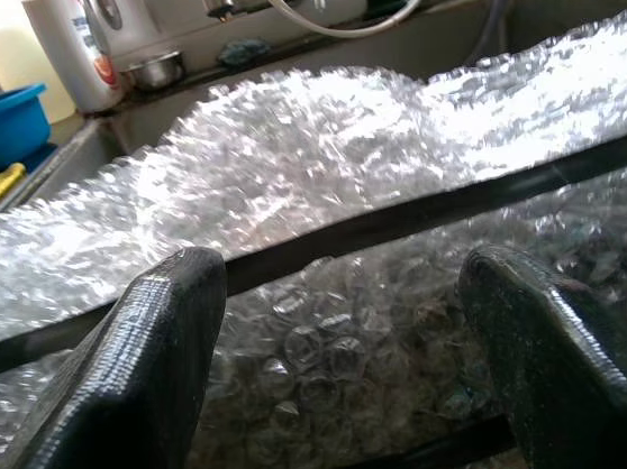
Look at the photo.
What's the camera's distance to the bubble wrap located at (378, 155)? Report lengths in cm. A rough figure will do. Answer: 14 centimetres.
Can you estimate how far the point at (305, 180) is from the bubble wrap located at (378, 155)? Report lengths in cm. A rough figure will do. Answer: 2 centimetres.
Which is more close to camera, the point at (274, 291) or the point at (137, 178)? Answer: The point at (274, 291).
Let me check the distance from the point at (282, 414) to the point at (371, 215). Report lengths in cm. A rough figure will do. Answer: 6 centimetres.
